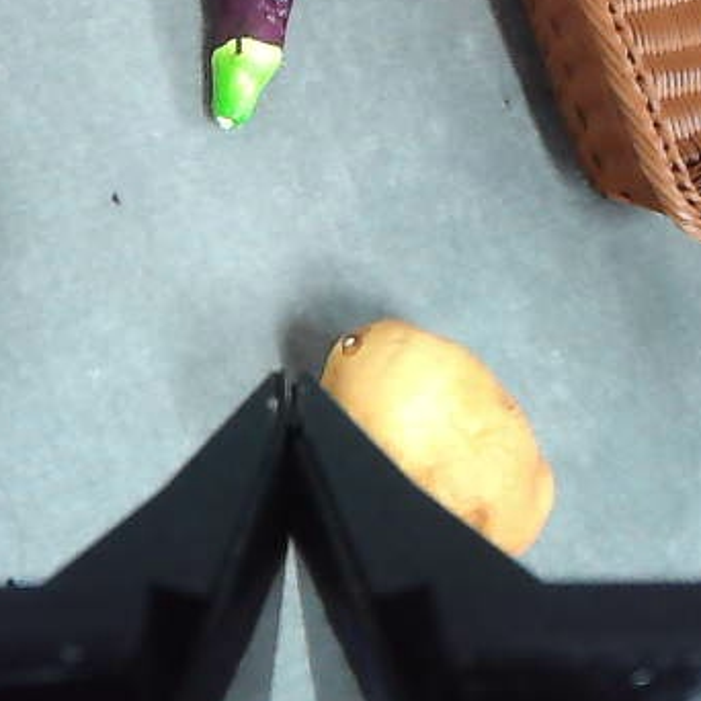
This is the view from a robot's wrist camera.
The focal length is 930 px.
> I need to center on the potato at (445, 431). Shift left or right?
right
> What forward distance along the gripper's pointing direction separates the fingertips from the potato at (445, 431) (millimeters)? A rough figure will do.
131 mm
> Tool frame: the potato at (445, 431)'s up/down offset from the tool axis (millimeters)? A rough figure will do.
down: 91 mm
